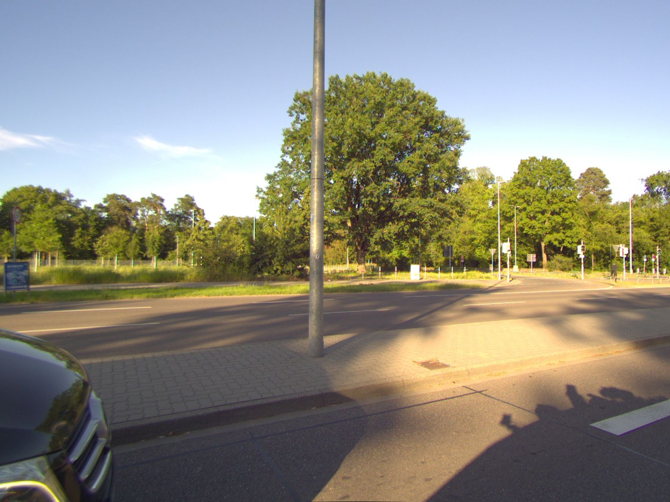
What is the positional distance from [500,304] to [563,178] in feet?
240

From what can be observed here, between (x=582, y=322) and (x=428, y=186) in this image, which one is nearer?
(x=582, y=322)

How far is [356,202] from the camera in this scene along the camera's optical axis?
4713cm

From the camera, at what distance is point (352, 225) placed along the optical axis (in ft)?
135

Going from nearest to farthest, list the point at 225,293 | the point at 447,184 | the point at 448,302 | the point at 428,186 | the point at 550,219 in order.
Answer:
1. the point at 448,302
2. the point at 225,293
3. the point at 447,184
4. the point at 428,186
5. the point at 550,219

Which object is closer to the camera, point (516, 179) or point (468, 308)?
point (468, 308)

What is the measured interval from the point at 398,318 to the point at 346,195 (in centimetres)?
3431

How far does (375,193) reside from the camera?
36373 mm

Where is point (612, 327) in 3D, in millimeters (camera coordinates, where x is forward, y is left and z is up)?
(7644, -5337, -1422)

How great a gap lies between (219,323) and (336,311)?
3.11 m

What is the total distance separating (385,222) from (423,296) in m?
30.4

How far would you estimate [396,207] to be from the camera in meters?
41.6

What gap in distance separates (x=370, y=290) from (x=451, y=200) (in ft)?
78.0

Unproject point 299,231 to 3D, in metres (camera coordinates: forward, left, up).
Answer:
(27.49, 2.37, 1.27)

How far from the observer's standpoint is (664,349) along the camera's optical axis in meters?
6.49

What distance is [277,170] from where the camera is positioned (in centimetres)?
4577

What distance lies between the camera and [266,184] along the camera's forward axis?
44872 mm

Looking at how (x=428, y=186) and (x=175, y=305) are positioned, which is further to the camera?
(x=428, y=186)

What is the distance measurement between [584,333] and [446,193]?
108 ft

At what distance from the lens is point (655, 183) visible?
245 feet

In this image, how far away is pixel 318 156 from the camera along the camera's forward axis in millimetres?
5619

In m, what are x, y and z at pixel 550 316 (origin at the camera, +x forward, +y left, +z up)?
(8.98, -4.83, -1.41)

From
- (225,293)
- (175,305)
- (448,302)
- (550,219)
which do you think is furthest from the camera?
(550,219)
